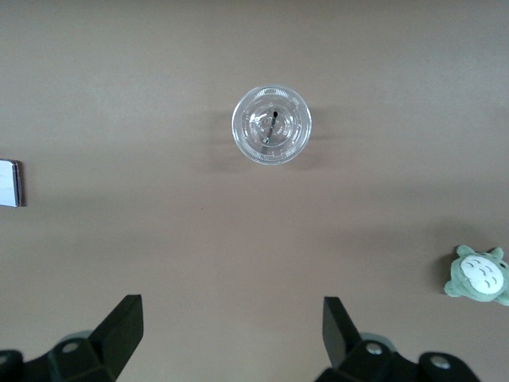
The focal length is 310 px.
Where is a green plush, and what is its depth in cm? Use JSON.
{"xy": [479, 274], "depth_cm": 48.7}
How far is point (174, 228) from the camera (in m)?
0.568
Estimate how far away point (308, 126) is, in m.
0.380
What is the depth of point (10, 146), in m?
0.558
